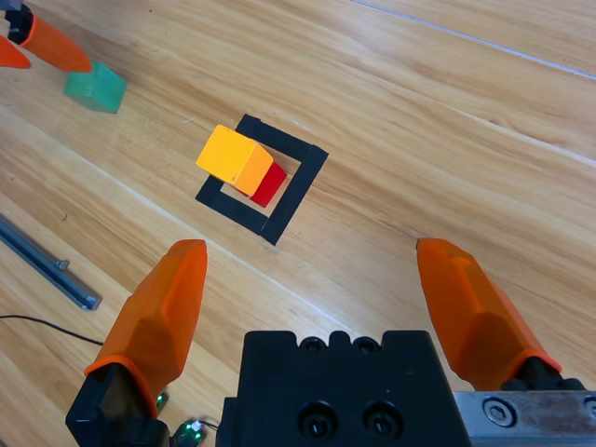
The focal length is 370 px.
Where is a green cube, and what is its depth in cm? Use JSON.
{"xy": [94, 86], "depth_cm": 38.7}
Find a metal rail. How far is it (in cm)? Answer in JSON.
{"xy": [47, 265], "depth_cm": 39.3}
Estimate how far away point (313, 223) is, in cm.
34.1
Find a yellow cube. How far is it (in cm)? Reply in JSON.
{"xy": [235, 158], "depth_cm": 28.3}
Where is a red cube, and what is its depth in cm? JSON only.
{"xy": [268, 182], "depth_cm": 32.8}
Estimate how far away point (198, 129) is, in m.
0.391
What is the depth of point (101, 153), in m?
0.419
